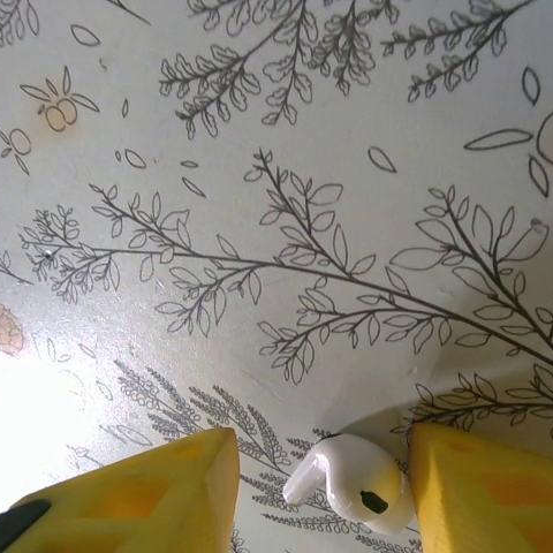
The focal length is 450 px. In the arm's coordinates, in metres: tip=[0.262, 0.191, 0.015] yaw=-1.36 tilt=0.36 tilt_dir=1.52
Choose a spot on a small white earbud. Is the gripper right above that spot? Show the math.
Small white earbud: at (368, 490)
Where the gripper would land: (328, 439)
Offset right in the image ≈ 0.010 m
Offset up in the image ≈ -0.007 m
Image right, in the arm's axes = (cos(yaw), sin(yaw)) = (cos(-1.36), sin(-1.36)) = (0.209, -0.978)
Image up, in the arm's axes = (-sin(yaw), cos(yaw)) = (0.978, 0.209)
Move = offset right × image right + offset up × image up = 0.010 × (0.209, -0.978) + (-0.007) × (0.978, 0.209) = (-0.005, -0.011) m
Goal = tip + move = (0.262, 0.191) + (-0.005, -0.011) = (0.257, 0.180) m
Distance to move = √((-0.005)² + (-0.011)²) = 0.012 m
Lined up (within 0.02 m)? 0.012 < 0.02, so yes
